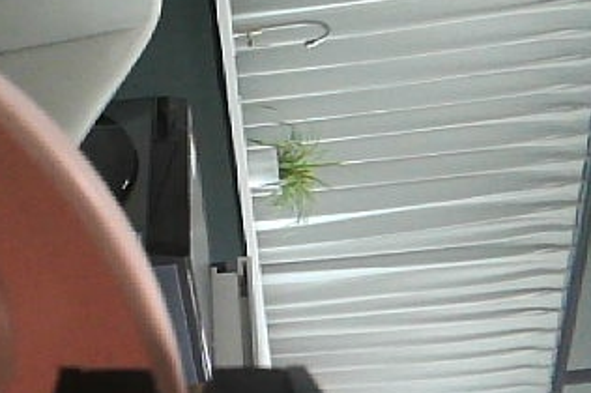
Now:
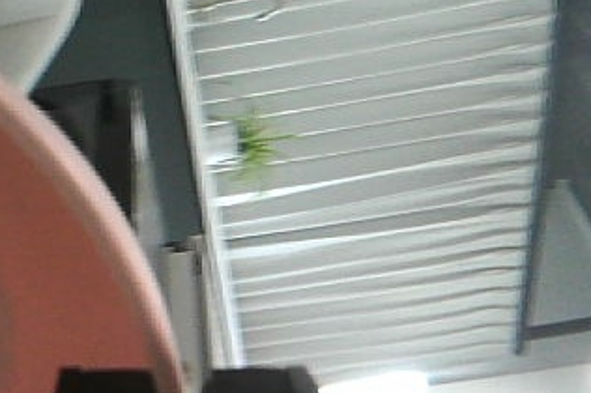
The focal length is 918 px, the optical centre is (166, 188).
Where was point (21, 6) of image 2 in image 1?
[106, 15]
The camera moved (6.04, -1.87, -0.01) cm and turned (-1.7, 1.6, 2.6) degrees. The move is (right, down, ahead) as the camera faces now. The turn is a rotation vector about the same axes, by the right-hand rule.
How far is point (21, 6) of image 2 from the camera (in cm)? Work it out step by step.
Same point in image 1: (106, 15)
Lens distortion: small
Without the rotation = (106, 15) rotated by (1.7, -1.6, -2.6) degrees = (71, -10)
Parallax in x = 71 - 21 = 50 px
Pixels from centre = 71 - 166 = -95 px
Depth = (focal length · move right - pixels from centre · move ahead) / parallax = (918 · 6.04 - (-95) · (-0.01)) / 50 = (5544.72 - 0.95) / 50 = 5543.77 / 50 = 110.9 cm
